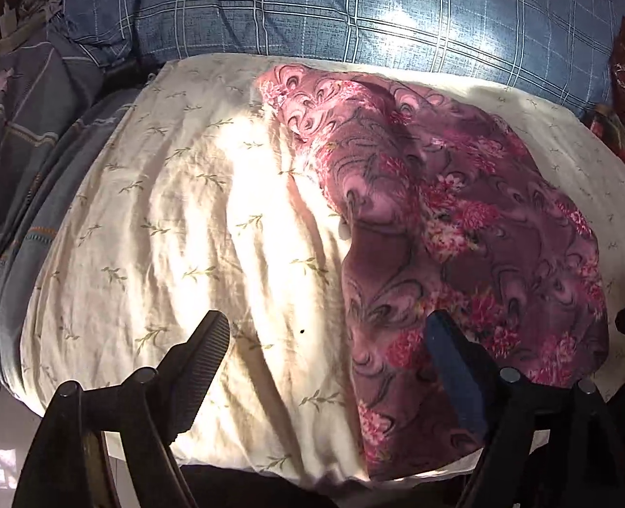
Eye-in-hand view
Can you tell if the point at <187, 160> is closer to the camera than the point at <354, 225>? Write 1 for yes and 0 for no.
0
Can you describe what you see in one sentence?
A maroon and pink floral cloth lies on a cream leaf-print fabric surface, with blue plaid fabric behind it and two dark gripper fingers in the foreground.
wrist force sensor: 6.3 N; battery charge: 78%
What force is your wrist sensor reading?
My wrist force sensor reads 6.3 N.
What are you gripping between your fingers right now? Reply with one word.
Nothing
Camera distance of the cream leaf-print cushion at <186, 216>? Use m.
~0.171 metres
